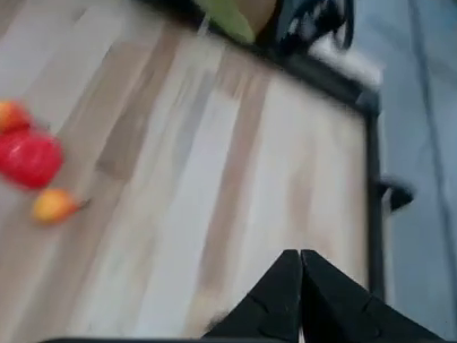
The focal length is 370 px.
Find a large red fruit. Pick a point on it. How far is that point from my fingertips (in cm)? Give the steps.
Where the fingertips would meet: at (300, 263), depth: about 10.9 cm
Large red fruit: at (24, 154), depth: about 32.1 cm
Forward = object depth - fingertip depth = 32.1 - 10.9 = 21.2 cm
Right of the fingertips: about -22.3 cm
Down from the fingertips: about -5.9 cm
Total distance = sqrt(forward^2 + right^2 + down^2) = sqrt(21.2^2 + (-22.3)^2 + (-5.9)^2) = 31.3 cm
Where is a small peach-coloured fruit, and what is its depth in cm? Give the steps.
Position in the image: (7, 117)
Edges: (9, 101), (9, 131)
Apparent span = 131 - 101 = 30 px
Physical span: about 2.7 cm
Depth = focal length * physical span / apparent span = 370 * 2.7 / 30 = 33.3 cm
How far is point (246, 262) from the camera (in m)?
0.41
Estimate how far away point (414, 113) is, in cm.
279.4
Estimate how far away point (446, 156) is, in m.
2.74
